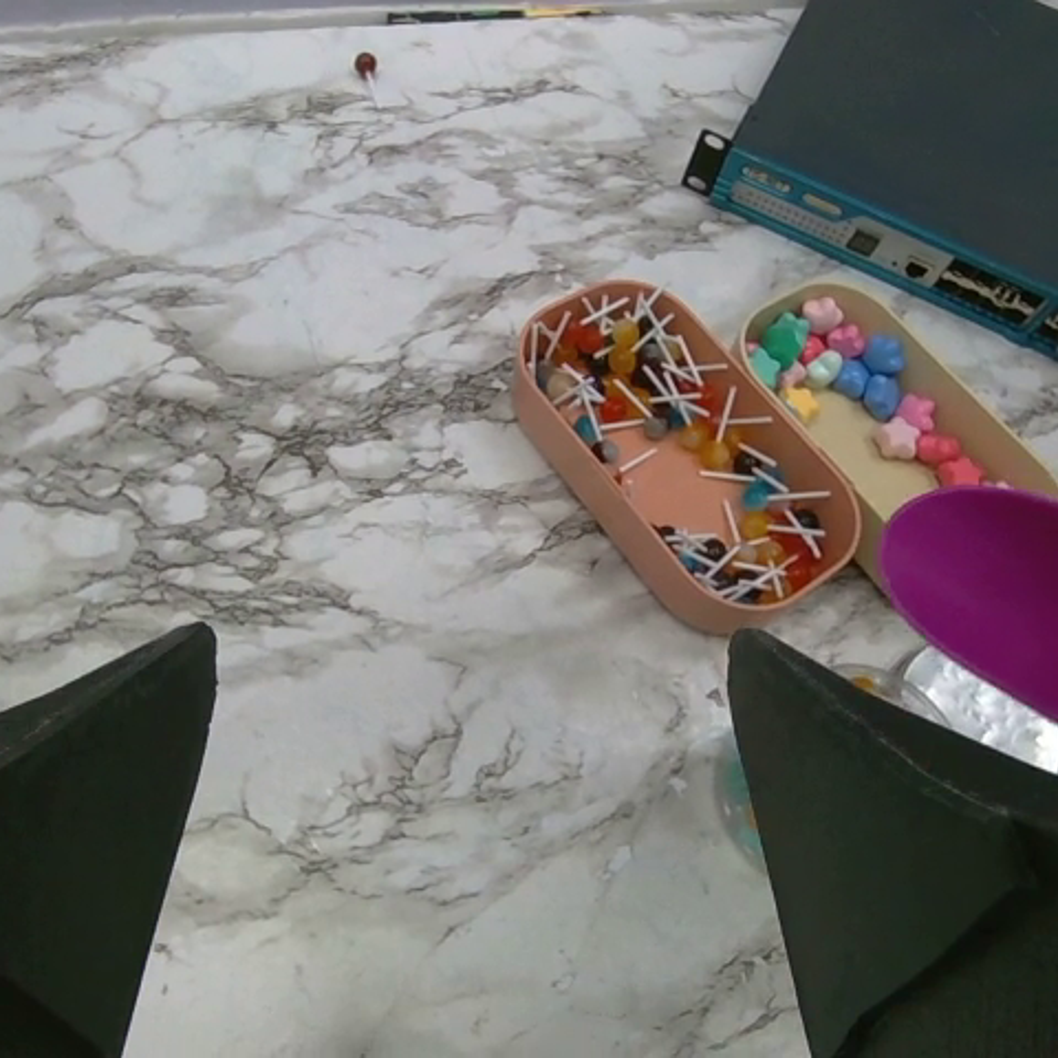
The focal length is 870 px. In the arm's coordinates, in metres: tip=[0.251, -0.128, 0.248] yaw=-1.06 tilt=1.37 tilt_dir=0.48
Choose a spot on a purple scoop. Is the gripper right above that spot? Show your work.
Purple scoop: pixel (1048, 600)
Spot straight below the gripper: (417, 857)
Error right in the image ≈ 0.181 m
Error up in the image ≈ 0.052 m
Image right, in the arm's axes = (cos(yaw), sin(yaw)) = (cos(-1.06), sin(-1.06)) = (0.489, -0.872)
Image up, in the arm's axes = (-sin(yaw), cos(yaw)) = (0.872, 0.489)
Move = error right · image right + error up · image up = 0.181 · (0.489, -0.872) + 0.052 · (0.872, 0.489) = (0.134, -0.132) m
Goal = tip + move = (0.251, -0.128) + (0.134, -0.132) = (0.385, -0.260) m
Length of the move = √(0.134² + (-0.132)²) = 0.188 m
Lined up (within 0.02 m)? 0.188 ≥ 0.02, so no
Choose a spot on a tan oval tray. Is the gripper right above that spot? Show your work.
Tan oval tray: pixel (671, 494)
Spot straight below the gripper: (417, 857)
Error right in the image ≈ 0.120 m
Error up in the image ≈ 0.177 m
Image right, in the arm's axes = (cos(yaw), sin(yaw)) = (cos(-1.06), sin(-1.06)) = (0.489, -0.872)
Image up, in the arm's axes = (-sin(yaw), cos(yaw)) = (0.872, 0.489)
Move = error right · image right + error up · image up = 0.120 · (0.489, -0.872) + 0.177 · (0.872, 0.489) = (0.213, -0.018) m
Goal = tip + move = (0.251, -0.128) + (0.213, -0.018) = (0.464, -0.146) m
Length of the move = √(0.213² + (-0.018)²) = 0.214 m
Lined up (within 0.02 m)? 0.214 ≥ 0.02, so no
